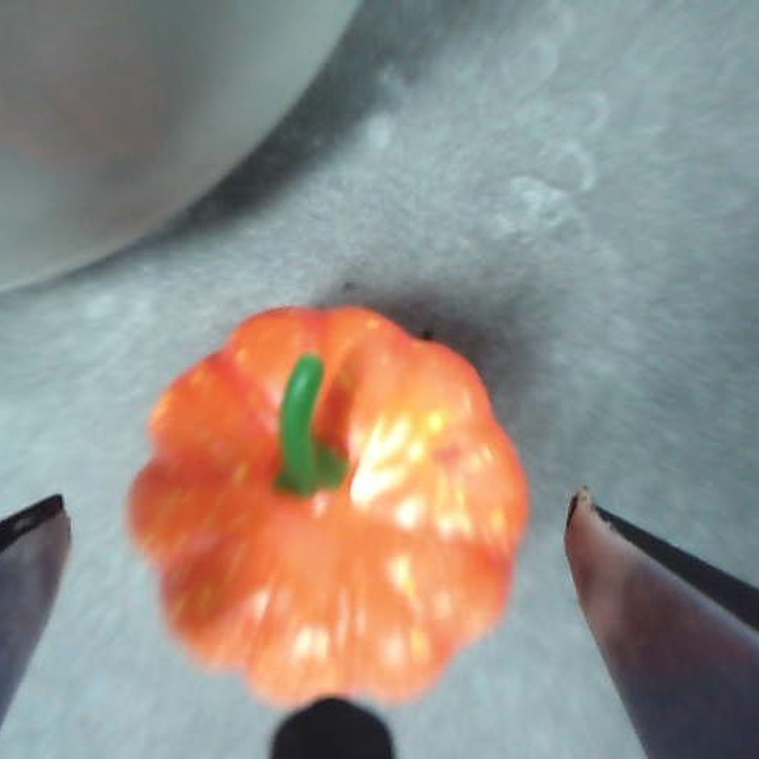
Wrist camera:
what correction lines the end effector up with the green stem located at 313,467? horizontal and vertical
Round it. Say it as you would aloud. left: zero centimetres, up: one centimetre
